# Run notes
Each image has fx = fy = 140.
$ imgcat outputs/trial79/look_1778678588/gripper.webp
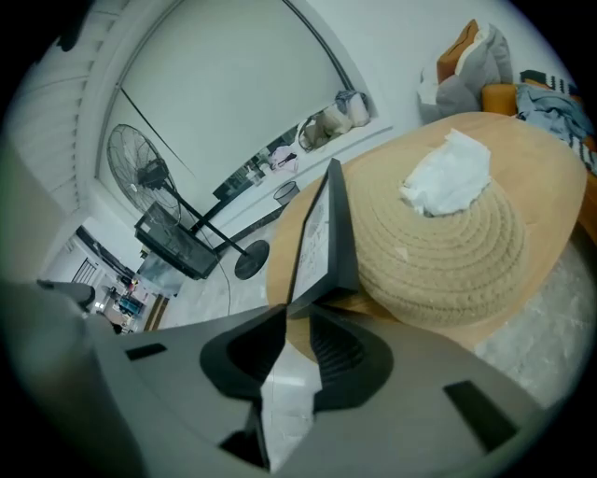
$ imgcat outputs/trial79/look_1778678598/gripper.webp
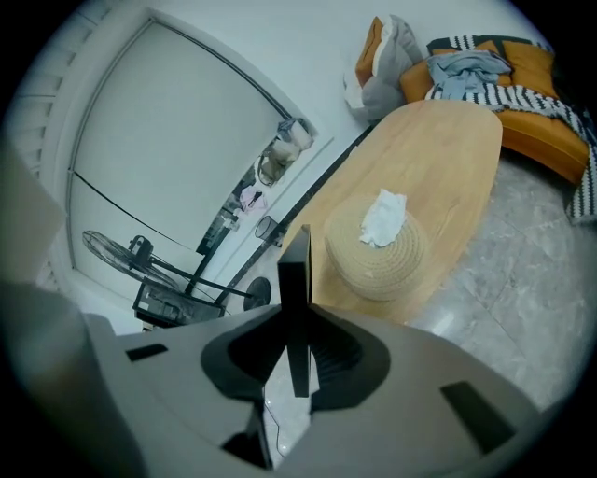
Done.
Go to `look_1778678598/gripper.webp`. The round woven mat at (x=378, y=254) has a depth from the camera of 0.21 m.
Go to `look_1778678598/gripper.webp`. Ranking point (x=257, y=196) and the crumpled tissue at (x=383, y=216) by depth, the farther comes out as point (x=257, y=196).
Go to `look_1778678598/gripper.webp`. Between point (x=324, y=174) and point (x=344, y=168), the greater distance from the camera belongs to point (x=324, y=174).
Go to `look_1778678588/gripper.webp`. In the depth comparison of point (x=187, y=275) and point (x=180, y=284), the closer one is point (x=187, y=275).
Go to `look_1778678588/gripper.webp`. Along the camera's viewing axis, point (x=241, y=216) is 1.45 m out.
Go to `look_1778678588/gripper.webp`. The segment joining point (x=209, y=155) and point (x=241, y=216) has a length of 0.71 m.
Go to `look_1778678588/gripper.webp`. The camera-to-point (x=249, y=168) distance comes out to 1.22 m.
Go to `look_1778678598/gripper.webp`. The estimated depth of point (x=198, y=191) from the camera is 1.17 m.
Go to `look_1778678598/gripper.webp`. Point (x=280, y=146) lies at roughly 1.02 m from the camera.
